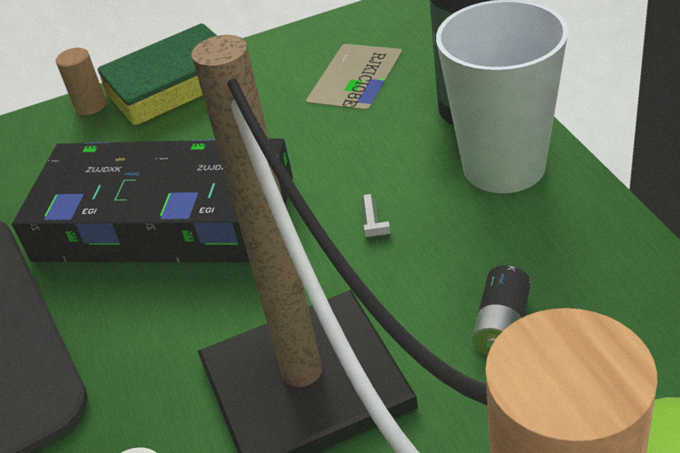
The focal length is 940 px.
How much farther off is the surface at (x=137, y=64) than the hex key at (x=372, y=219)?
Depth difference is 15.2 cm.

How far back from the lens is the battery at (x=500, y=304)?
The depth is 53.0 cm.

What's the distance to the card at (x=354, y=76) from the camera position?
I'd estimate 76.4 cm.

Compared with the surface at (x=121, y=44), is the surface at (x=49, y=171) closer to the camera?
yes

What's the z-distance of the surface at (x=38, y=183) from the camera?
Maybe 65.4 cm.

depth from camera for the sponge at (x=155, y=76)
Roughly 75.8 cm.

